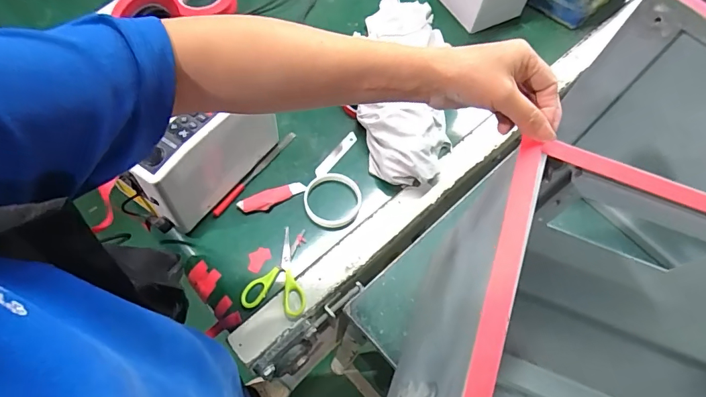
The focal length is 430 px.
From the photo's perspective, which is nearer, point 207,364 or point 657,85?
point 207,364

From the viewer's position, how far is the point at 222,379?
1.488ft

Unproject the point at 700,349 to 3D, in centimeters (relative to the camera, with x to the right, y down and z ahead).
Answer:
(44.3, 19.3, 54.7)

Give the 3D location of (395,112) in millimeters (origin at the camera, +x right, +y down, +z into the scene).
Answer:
(64, -130, 645)

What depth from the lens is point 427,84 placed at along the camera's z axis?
31.9 cm

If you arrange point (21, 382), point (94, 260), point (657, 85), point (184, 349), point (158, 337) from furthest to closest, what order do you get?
point (657, 85) > point (184, 349) > point (158, 337) > point (94, 260) > point (21, 382)

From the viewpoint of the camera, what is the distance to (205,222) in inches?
24.23

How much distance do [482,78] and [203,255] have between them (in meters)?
0.45

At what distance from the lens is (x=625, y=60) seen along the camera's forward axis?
1.680 ft

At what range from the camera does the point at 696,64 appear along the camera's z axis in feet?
1.53

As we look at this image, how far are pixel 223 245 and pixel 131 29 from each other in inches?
14.48

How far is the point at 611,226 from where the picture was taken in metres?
0.66

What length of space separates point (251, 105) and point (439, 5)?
2.234 ft

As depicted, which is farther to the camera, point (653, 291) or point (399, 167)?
point (399, 167)

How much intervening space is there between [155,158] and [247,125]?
5.52 inches

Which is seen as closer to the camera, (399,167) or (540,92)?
(540,92)

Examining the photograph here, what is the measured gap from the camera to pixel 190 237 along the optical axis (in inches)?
23.74

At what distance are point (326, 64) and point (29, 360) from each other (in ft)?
0.79

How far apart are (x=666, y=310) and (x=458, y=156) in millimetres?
343

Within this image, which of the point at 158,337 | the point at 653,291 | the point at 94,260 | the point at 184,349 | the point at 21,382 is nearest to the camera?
the point at 21,382

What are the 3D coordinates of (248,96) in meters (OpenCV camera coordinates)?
(-0.078, -0.076, 0.321)

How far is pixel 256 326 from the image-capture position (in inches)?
21.62

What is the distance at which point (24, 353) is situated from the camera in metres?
0.20
